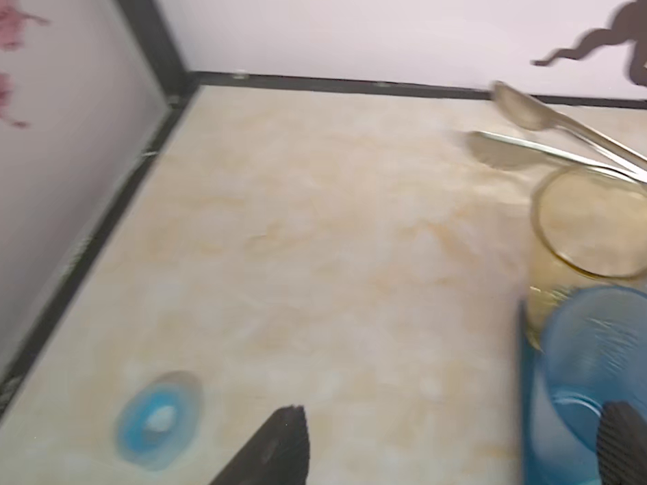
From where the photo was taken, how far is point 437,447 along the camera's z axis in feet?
1.11

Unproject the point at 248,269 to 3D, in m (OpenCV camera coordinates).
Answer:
(-0.060, 0.020, 0.448)

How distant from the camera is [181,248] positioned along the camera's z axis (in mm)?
475

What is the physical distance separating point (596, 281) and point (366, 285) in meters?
0.22

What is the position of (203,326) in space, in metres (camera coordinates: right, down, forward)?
(-0.090, 0.060, 0.428)

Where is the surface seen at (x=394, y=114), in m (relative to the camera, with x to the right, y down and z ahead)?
(0.083, -0.140, 0.523)

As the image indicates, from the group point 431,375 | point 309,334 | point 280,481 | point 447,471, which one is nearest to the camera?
point 280,481

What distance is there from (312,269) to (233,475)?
1.157 ft

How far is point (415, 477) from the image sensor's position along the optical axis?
33.2cm

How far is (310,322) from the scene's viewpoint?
0.41m

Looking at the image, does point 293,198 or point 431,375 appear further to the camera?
point 293,198

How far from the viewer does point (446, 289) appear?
1.303ft

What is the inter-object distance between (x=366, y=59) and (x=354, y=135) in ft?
0.37

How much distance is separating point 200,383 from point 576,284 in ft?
0.95

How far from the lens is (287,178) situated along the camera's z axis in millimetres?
499

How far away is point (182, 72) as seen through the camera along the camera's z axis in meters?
0.63

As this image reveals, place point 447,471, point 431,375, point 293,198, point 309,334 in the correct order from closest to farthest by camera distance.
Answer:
point 447,471, point 431,375, point 309,334, point 293,198

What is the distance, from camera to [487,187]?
17.53 inches

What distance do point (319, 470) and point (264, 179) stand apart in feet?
0.86

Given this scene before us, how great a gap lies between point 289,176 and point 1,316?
0.853 ft

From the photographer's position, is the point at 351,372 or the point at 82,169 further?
the point at 82,169

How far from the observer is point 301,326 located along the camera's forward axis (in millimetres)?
409

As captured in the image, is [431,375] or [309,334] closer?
[431,375]
